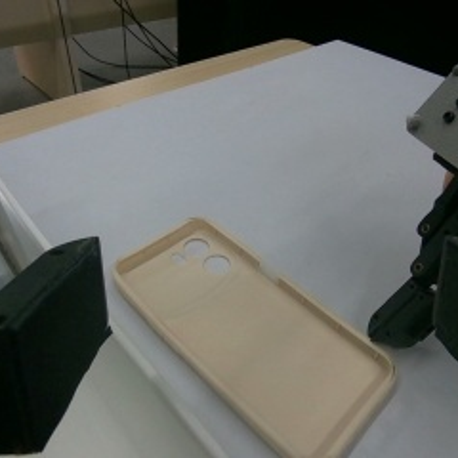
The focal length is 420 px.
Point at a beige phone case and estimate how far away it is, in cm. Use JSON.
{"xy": [302, 374], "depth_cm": 22.2}
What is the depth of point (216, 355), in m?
0.227
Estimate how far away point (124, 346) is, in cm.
12.7
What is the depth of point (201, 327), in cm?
23.9
